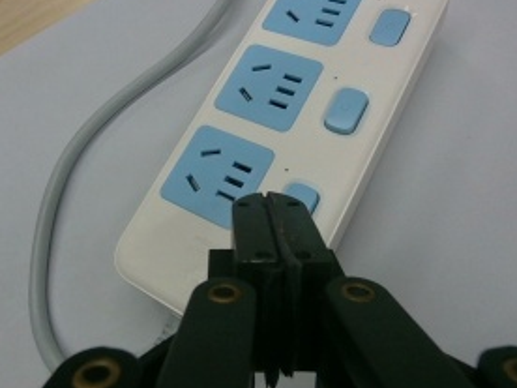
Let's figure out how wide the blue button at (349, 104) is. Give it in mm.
12 millimeters
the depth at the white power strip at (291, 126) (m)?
0.153 meters
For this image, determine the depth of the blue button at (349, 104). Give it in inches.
5.9 inches
